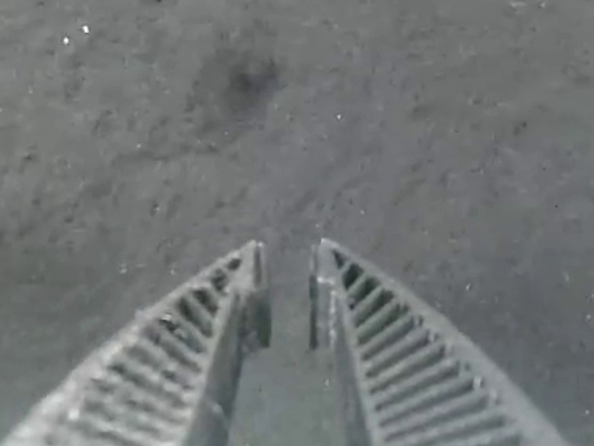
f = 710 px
Question: What is the distance between point <220, 278> and point <593, 434>, measured point to point, in cm? Reply in plain English.
Answer: About 11.0 cm apart.

Question: how much deeper in the frame is point <593, 434> than point <220, 278>
Measure in cm. Reply in plain English.
Answer: About 5.5 cm.

Question: Looking at this photo, what's the depth of point <61, 250>, in cm? Reply in plain English.
Answer: 19.6 cm or so.

Question: Between point <113, 180> and point <384, 244>, how far is it, in cm? Reply in plain English.
Answer: Close to 7.9 cm.

Question: Estimate the camera's range to point <477, 169>. Measure in cm. Reply in plain English.
Answer: Somewhere near 20.0 cm.

